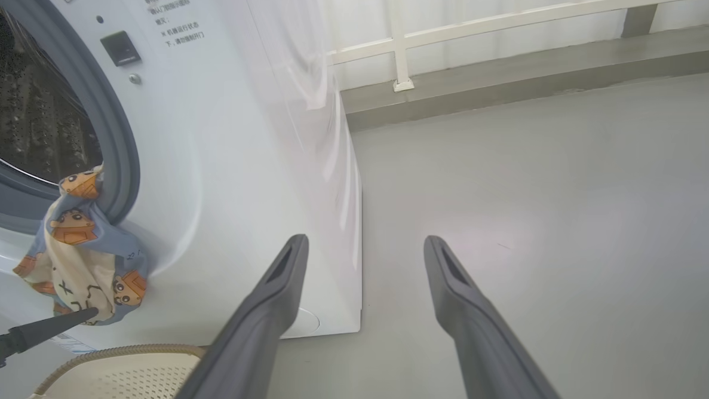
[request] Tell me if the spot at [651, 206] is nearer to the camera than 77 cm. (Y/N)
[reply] Y
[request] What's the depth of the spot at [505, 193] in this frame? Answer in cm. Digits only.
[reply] 64.5
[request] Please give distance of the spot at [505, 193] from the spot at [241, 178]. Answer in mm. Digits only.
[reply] 580
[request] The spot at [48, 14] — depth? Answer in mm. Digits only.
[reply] 198
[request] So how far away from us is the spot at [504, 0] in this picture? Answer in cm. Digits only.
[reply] 83.0
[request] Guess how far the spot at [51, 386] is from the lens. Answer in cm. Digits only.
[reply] 38.9
